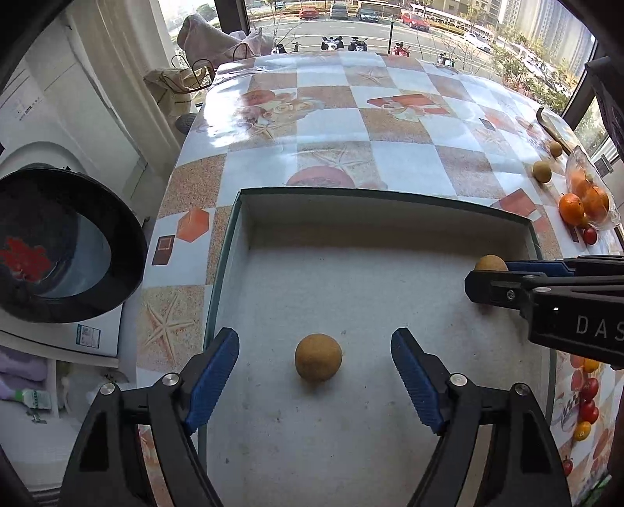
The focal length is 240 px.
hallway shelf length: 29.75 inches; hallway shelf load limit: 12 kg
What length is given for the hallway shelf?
The hallway shelf is listed as 29.75 inches long.

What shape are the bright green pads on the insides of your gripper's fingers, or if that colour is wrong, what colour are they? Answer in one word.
Blue

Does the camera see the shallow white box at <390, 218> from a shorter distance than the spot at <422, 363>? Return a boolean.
False

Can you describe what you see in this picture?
A gripper with two dark fingers reaches over a shallow tray holding small round brown objects, on a table with a seashell-patterned covering beside a window overlooking a street, with a washing machine to the left.

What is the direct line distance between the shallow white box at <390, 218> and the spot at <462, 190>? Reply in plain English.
Around 0.092 m.

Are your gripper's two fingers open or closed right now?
The gripper's fingers are open, with a wide gap between them.

